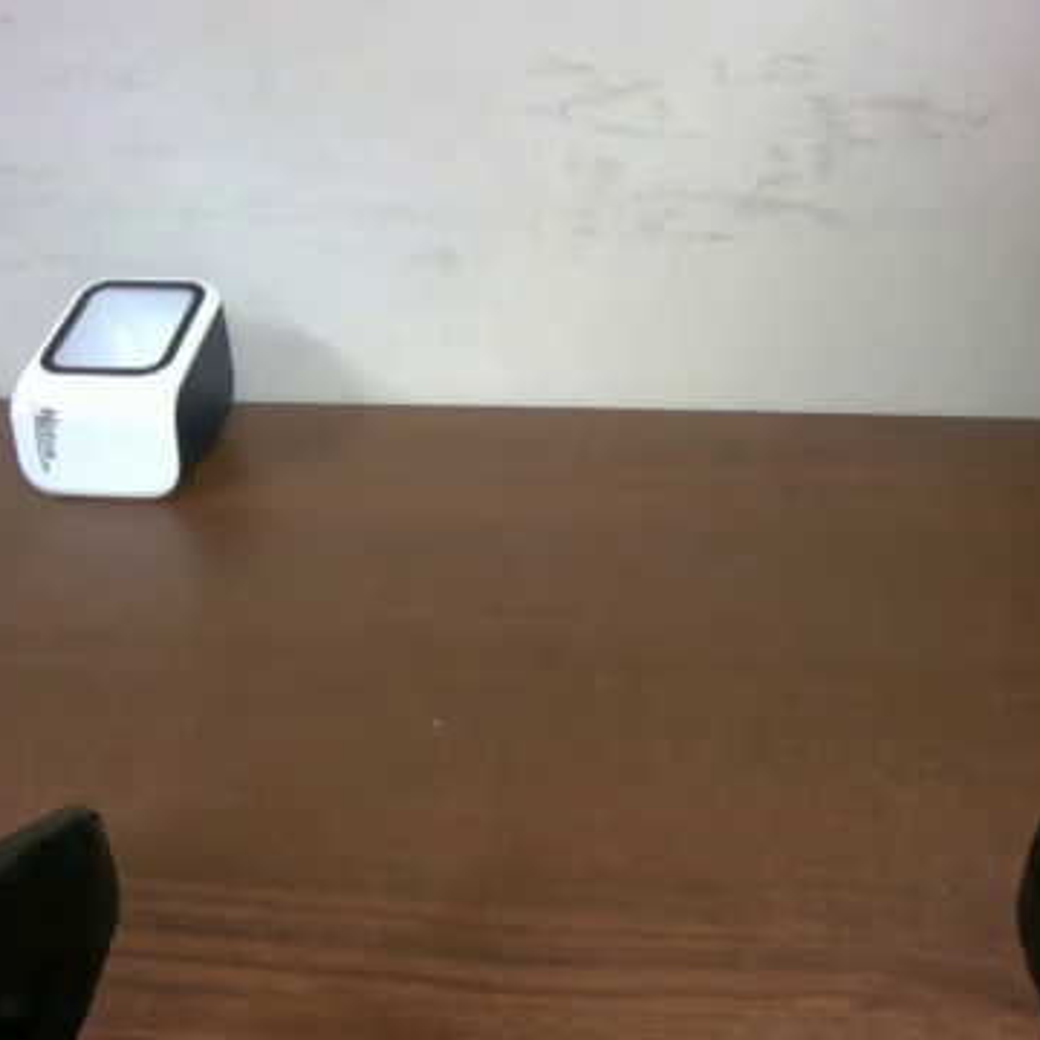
The white box-shaped plastic scanner has a width of twelve centimetres.
The estimated depth of the white box-shaped plastic scanner from the camera is forty-nine centimetres.
